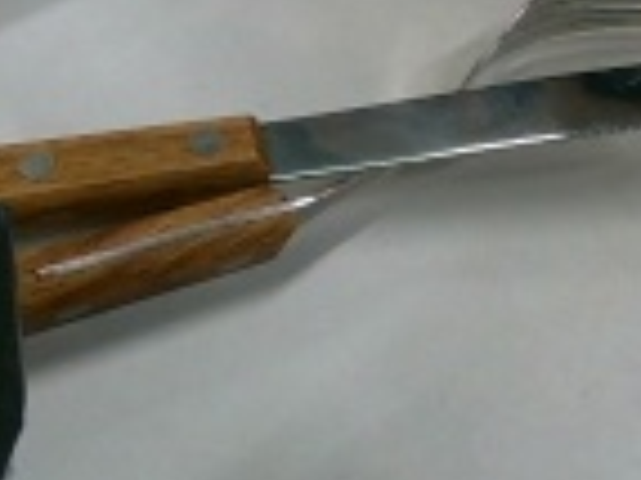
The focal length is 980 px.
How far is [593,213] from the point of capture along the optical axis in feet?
0.595

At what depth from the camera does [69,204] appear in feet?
0.508

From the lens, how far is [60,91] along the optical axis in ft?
0.600

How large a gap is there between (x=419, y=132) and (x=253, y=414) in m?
0.056

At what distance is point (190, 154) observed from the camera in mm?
159

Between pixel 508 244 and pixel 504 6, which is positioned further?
pixel 504 6

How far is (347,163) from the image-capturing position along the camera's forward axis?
0.164 m

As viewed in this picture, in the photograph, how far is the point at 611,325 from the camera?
0.167 metres

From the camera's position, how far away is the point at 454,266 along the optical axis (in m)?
0.171

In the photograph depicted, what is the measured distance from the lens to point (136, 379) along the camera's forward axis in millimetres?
151

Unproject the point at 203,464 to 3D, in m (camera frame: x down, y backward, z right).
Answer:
(0.033, -0.145, -0.017)

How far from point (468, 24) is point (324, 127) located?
5.7cm

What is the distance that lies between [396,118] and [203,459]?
0.217 feet

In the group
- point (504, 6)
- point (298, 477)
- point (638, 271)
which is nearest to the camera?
point (298, 477)

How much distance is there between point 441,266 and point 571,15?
71 mm

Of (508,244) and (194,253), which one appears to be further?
(508,244)

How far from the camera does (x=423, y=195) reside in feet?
0.587

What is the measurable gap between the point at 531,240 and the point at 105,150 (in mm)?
76

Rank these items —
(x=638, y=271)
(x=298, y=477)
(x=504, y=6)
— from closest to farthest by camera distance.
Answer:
(x=298, y=477) → (x=638, y=271) → (x=504, y=6)

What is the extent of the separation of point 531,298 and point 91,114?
0.284 feet

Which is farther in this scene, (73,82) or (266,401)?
(73,82)

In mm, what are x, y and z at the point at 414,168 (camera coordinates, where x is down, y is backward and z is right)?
(-12, -166, 16)

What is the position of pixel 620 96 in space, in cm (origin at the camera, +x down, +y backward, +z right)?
(-2.6, -17.3, 5.3)
